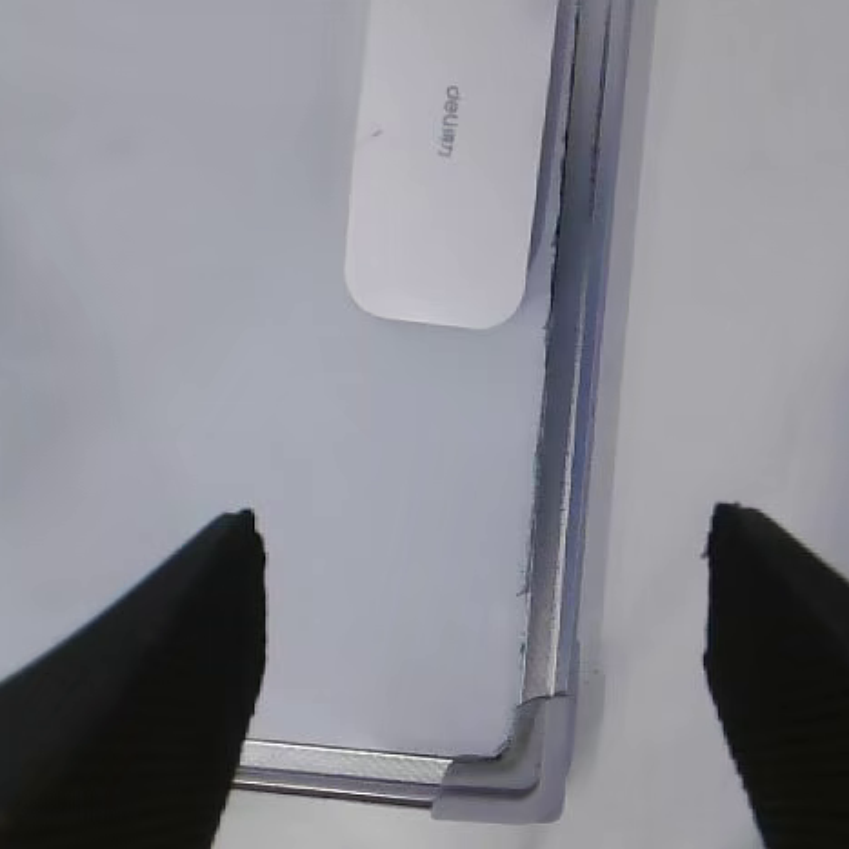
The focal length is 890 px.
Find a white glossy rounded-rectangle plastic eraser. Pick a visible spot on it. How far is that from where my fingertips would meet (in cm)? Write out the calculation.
Where the fingertips would meet: at (483, 567), depth ≈ 12.1 cm
White glossy rounded-rectangle plastic eraser: at (457, 75), depth ≈ 30.1 cm
Forward = object depth - fingertip depth = 30.1 - 12.1 = 18.0 cm
Right of the fingertips ≈ -1.0 cm
Down from the fingertips ≈ -12.8 cm
Total distance = √(forward² + right² + down²) = √(18.0² + (-1.0)² + (-12.8)²) = 22.1 cm
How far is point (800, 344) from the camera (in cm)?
34.0
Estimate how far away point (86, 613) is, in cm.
34.3
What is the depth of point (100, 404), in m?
0.34
